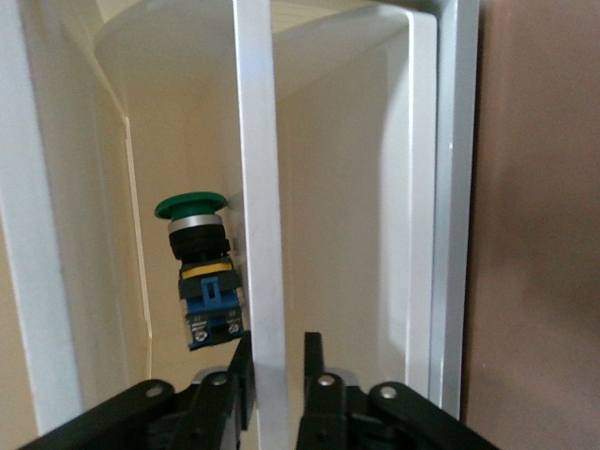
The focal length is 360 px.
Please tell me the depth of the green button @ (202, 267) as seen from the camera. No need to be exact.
Roughly 18 cm
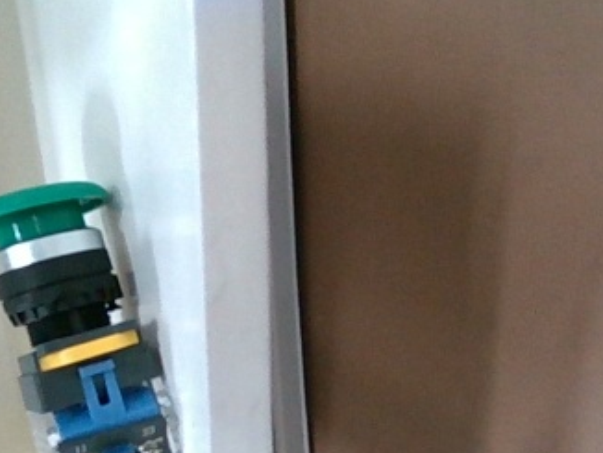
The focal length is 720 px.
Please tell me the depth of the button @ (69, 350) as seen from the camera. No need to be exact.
Roughly 19 cm
